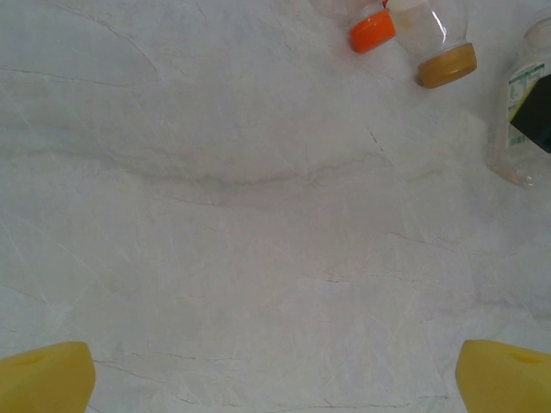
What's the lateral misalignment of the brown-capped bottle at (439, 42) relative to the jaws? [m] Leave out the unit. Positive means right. 0.126
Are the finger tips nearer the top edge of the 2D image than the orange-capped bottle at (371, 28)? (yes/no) no
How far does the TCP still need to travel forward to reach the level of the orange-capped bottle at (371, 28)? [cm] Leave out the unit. 22.4
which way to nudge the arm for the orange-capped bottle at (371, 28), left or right right
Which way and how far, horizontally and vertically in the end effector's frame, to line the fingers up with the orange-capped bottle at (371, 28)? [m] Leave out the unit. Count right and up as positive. (0.071, 0.085)
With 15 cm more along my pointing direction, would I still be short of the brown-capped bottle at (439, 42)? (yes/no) yes
